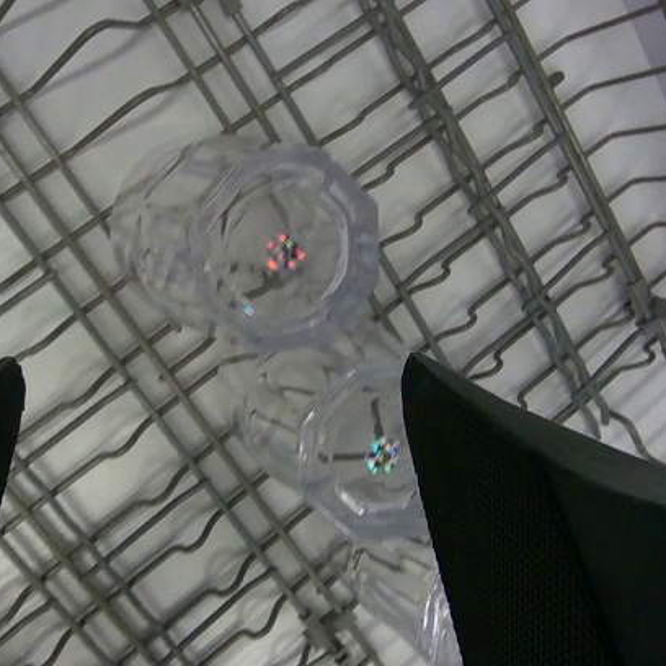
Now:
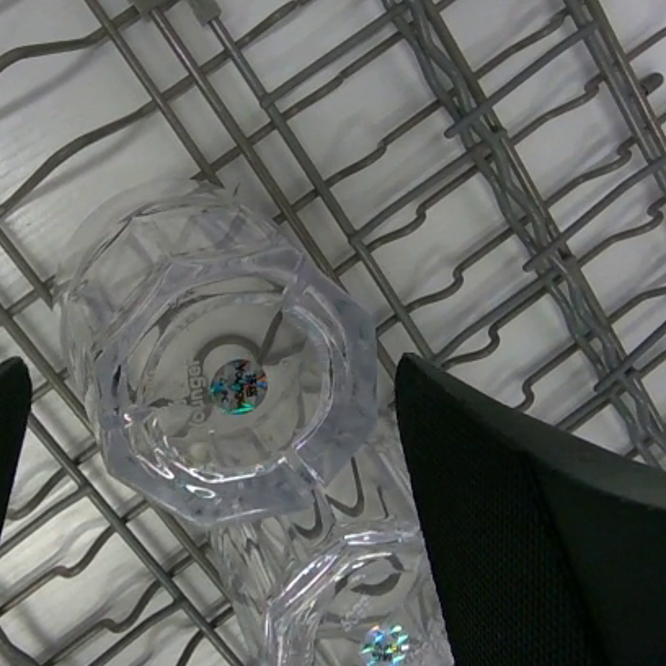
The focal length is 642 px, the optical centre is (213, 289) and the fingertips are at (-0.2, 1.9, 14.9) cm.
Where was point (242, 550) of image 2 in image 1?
[279, 391]
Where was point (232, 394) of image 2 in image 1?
[281, 262]
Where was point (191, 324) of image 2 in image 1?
[255, 209]
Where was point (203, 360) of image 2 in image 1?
[262, 237]
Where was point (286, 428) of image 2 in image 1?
[316, 289]
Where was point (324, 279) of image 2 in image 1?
[345, 179]
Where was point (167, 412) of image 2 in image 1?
[237, 273]
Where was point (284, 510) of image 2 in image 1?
[317, 347]
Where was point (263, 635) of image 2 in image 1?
[296, 457]
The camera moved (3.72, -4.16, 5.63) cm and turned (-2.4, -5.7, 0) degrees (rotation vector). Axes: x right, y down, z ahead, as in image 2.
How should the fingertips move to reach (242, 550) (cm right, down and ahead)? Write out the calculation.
In image 1: (279, 391)
Lens distortion: small
Corrected for the turn = (279, 391) rotated by (2.4, 5.7, 0) degrees = (344, 365)
Disparity in y = 365 - 550 = -185 px
Pixels from centre = 365 - 289 = 76 px
Depth = (focal length * move down - pixels from centre * move ahead) / disparity = (642 * (-4.16) - 76 * 5.63) / (-185) = (-2670.72 - 427.88) / (-185) = -3098.6 / (-185) = 16.7 cm
Right of the camera = (x - centre x) * depth / focal length = (242 - 213) * 16.7 / 642 = 0.8 cm
Down from the camera = (y - centre y) * depth / focal length = (550 - 289) * 16.7 / 642 = 6.8 cm
From the fingertips = (right, down, depth) - fingertips = (0.8, 6.8, 16.7) - (-0.2, 1.9, 14.9) = (1.0, 4.9, 1.8) cm
Between the fingers? no
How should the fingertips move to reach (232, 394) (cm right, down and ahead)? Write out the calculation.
In image 1: (281, 262)
Lens distortion: small
Corrected for the turn = (281, 262) rotated by (2.4, 5.7, 0) degrees = (347, 234)
Disparity in y = 234 - 394 = -160 px
Pixels from centre = 234 - 289 = -55 px
Depth = (focal length * move down - pixels from centre * move ahead) / disparity = (642 * (-4.16) - (-55) * 5.63) / (-160) = (-2670.72 - (-309.65)) / (-160) = -2361.07 / (-160) = 14.8 cm
Right of the camera = (x - centre x) * depth / focal length = (232 - 213) * 14.8 / 642 = 0.4 cm
Down from the camera = (y - centre y) * depth / focal length = (394 - 289) * 14.8 / 642 = 2.4 cm
From the fingertips = (right, down, depth) - fingertips = (0.4, 2.4, 14.8) - (-0.2, 1.9, 14.9) = (0.6, 0.5, -0.1) cm
Between the fingers? yes
